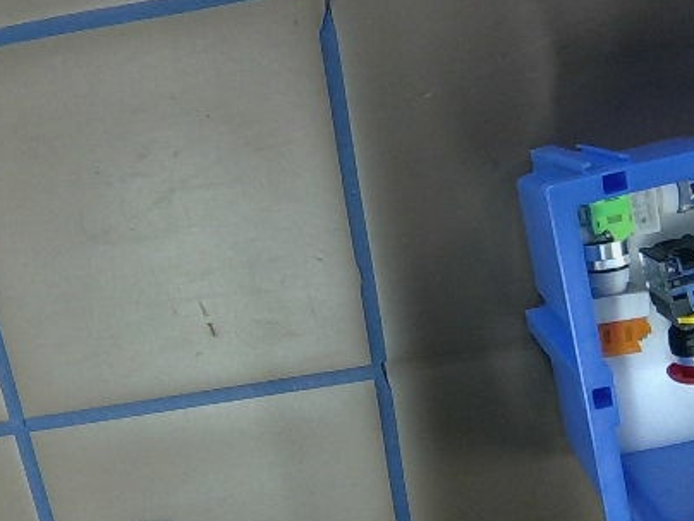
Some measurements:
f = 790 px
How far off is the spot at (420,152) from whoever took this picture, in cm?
47.3 cm or so.
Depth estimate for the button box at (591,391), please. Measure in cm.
36.0 cm.
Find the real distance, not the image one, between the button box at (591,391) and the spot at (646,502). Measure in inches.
About 4.4 in.
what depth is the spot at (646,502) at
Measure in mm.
Approximately 428 mm.
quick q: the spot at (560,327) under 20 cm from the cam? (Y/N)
N
